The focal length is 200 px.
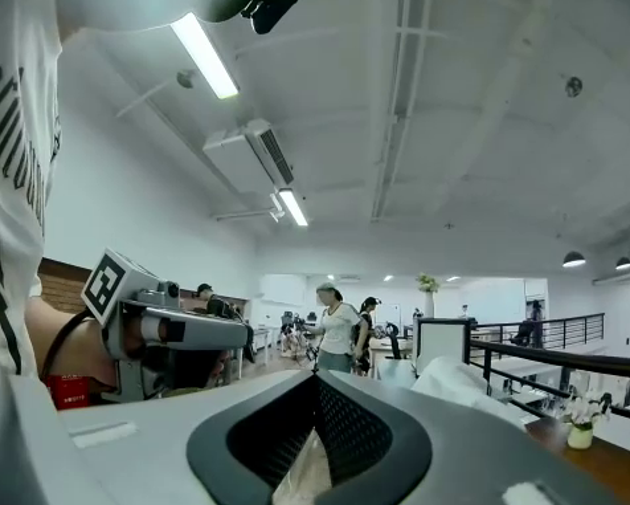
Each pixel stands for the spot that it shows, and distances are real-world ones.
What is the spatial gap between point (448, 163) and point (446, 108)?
1093 mm

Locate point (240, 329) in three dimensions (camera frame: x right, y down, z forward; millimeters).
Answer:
(-68, 68, 164)

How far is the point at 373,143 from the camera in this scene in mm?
2462

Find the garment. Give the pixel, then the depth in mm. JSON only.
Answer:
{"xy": [457, 377], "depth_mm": 278}

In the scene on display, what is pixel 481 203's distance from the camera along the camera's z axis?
354.7 cm

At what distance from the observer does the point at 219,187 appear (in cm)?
321.4

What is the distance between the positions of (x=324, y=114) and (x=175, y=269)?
2926 mm

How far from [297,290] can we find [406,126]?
5.12 meters

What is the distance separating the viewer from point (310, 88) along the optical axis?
1.87 m

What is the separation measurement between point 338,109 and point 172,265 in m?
3.04

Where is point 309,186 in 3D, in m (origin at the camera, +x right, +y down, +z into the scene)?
(-0.109, -1.207, 3.577)

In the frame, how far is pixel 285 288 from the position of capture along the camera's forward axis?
605.0cm

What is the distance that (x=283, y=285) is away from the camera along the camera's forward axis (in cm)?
605.2

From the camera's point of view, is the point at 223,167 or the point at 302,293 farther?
the point at 302,293

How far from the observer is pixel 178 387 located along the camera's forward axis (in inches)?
6.53

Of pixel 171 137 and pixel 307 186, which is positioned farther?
pixel 307 186

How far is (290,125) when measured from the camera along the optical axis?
2.33 m

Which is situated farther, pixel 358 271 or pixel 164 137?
pixel 358 271
